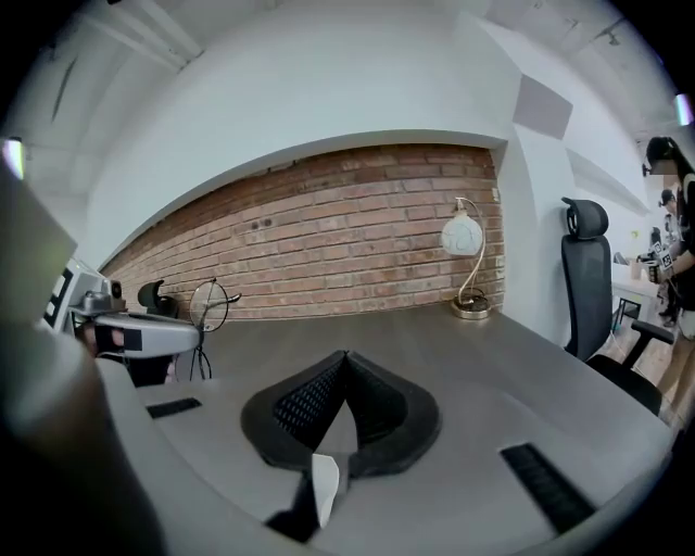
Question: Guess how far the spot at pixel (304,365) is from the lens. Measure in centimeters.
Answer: I'd estimate 38.9 centimeters.

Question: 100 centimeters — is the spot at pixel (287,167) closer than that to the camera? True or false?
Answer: true

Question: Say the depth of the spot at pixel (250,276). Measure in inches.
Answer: 27.4 inches from the camera.

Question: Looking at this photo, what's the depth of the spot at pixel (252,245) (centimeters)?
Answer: About 67.0 centimeters from the camera.

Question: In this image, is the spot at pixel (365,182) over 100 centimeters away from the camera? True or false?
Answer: false

